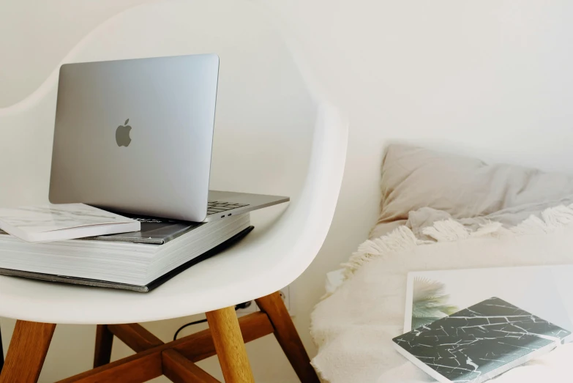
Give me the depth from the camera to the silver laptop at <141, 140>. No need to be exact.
about 1.13 meters

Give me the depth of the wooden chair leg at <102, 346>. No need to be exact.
about 1.56 meters

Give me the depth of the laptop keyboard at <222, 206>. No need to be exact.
about 1.15 meters

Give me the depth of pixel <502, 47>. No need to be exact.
about 1.66 meters

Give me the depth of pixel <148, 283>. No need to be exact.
about 0.99 meters

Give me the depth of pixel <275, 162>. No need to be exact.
about 1.37 meters

